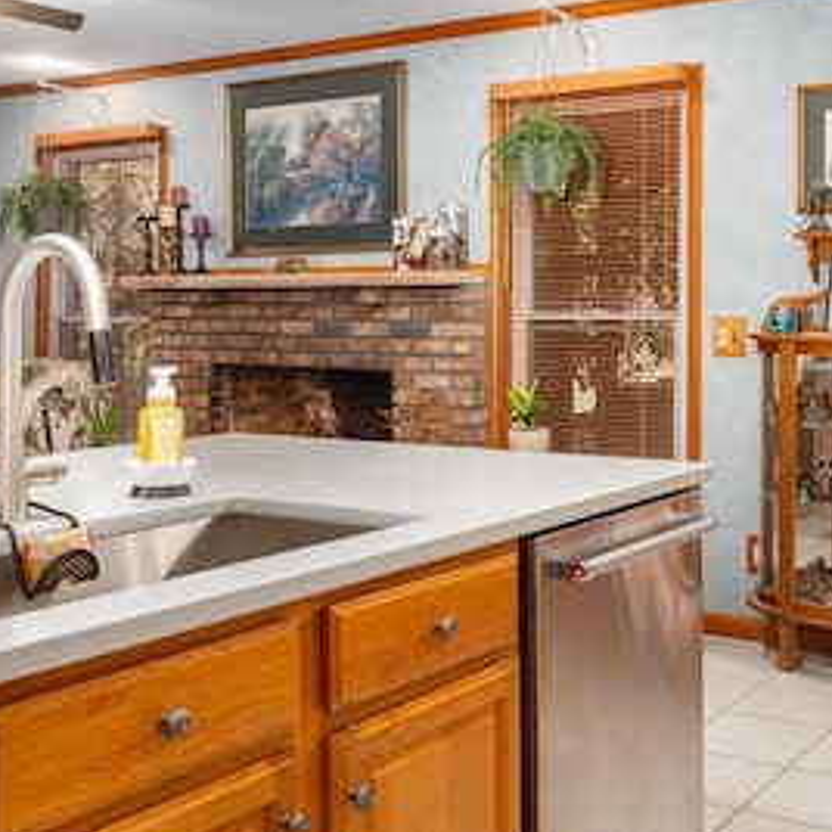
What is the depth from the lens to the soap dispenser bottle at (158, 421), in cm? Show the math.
Edge pixels: (161, 365), (161, 465)
True span parallel to the image plane ≈ 17.1 cm
Apparent span = 465 - 365 = 100 px
Focal length ≈ 1200 px
Distance from the camera = focal length * true span / apparent span = 1200 * 17.1 / 100 = 205.2 cm
